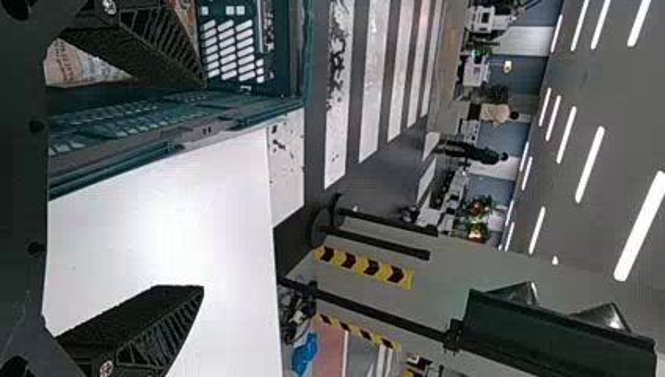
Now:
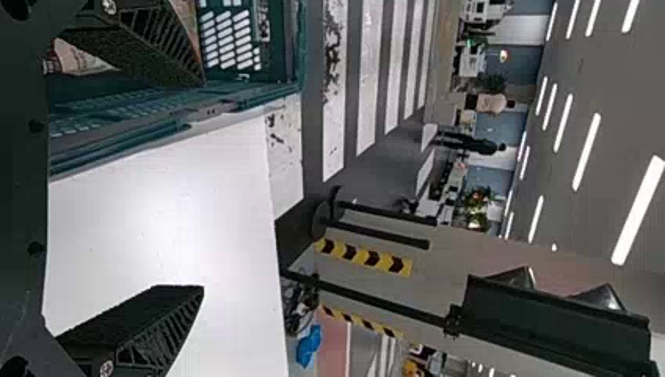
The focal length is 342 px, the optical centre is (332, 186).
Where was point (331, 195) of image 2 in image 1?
[332, 203]
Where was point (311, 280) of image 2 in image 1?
[309, 288]
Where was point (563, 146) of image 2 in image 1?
[566, 158]
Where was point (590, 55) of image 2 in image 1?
[595, 68]
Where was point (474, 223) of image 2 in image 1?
[475, 233]
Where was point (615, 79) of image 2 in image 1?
[620, 93]
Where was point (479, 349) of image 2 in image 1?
[479, 366]
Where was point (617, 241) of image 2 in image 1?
[620, 255]
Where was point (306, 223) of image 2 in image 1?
[305, 231]
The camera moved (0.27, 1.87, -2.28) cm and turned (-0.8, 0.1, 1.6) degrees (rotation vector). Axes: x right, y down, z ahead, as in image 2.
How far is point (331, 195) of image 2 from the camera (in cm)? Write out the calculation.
Same point in image 1: (332, 203)
Lens distortion: small
With the camera's turn undone = (332, 203) rotated by (0.8, -0.1, -1.6) degrees = (332, 198)
Shift in y = 198 − 195 = 3 px, too small to triangulate
Depth by eye ≈ 296.8 cm
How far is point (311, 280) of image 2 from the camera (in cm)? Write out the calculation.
Same point in image 1: (309, 288)
Lens distortion: small
With the camera's turn undone = (309, 288) rotated by (0.8, -0.1, -1.6) degrees = (311, 283)
Shift in y = 283 − 280 = 3 px, too small to triangulate
Depth by eye ≈ 191.3 cm
